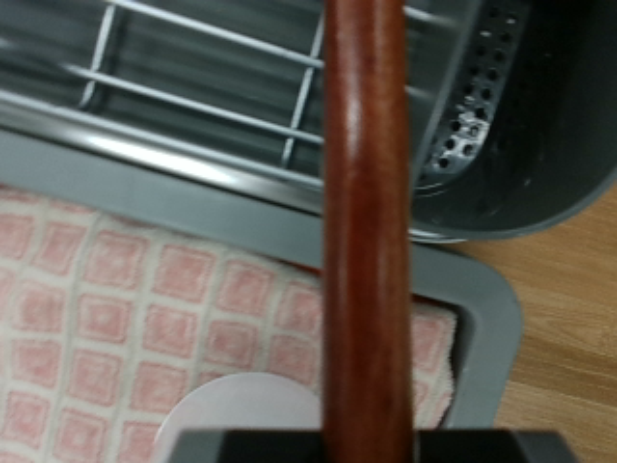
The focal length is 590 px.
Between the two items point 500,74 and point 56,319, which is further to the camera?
point 500,74

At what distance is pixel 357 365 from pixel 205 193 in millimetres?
114

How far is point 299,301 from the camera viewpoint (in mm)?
202

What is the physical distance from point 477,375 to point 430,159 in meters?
0.10

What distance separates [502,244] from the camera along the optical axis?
0.32 metres

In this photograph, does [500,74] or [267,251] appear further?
[500,74]

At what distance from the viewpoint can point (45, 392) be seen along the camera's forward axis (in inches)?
8.39

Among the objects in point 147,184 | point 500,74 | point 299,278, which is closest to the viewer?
point 147,184

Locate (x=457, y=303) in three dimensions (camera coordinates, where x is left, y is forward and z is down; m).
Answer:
(-0.046, 0.194, 0.024)

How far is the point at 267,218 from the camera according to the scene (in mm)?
183

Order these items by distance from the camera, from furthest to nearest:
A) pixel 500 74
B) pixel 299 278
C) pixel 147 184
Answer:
pixel 500 74 → pixel 299 278 → pixel 147 184

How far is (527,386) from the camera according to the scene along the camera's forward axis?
1.074ft

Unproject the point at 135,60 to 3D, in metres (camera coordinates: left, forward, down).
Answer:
(0.079, 0.256, -0.073)

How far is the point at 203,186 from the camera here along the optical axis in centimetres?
18.2

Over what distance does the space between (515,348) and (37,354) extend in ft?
0.54

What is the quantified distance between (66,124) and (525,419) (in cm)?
28.0

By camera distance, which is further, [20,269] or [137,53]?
[137,53]

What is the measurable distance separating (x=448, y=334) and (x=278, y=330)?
5.8cm

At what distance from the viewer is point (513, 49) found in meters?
0.25

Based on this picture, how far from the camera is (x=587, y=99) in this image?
185mm

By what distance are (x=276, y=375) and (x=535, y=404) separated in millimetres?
182

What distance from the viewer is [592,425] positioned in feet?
1.09

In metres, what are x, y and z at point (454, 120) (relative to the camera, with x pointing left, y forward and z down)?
(-0.058, 0.252, -0.047)
